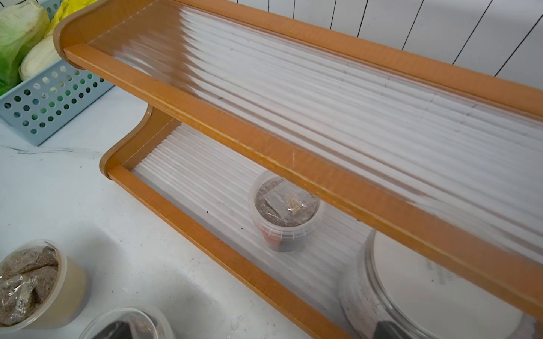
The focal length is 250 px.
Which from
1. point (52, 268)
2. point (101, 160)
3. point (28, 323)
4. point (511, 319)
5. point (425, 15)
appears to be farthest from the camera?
point (425, 15)

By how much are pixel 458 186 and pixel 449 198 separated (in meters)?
0.011

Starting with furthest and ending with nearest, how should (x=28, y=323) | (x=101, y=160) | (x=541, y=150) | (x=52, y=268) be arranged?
(x=101, y=160), (x=52, y=268), (x=28, y=323), (x=541, y=150)

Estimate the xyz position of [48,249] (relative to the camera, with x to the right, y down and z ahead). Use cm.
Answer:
(-22.2, 7.4, 22.9)

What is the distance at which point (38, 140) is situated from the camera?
38.2cm

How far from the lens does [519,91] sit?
185 millimetres

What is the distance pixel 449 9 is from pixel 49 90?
60.1cm

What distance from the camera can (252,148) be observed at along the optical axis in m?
0.158

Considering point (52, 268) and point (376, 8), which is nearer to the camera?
point (52, 268)

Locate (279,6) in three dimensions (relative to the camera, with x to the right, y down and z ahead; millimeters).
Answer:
(13, -299, 530)

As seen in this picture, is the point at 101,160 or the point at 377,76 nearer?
the point at 377,76

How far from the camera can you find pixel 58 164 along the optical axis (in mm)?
365

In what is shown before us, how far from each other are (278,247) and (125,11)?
27.4 centimetres

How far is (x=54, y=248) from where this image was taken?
22.9 cm

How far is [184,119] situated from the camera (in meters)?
0.179

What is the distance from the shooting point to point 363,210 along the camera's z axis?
0.134 meters

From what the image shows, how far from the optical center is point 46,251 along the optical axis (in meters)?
0.229

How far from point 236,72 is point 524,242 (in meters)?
0.208

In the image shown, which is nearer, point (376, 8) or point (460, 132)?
point (460, 132)

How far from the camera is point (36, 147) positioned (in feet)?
1.267

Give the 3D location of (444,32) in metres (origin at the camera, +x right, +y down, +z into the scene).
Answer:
(0.256, -0.189, 0.415)

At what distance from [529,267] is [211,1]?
0.303 m
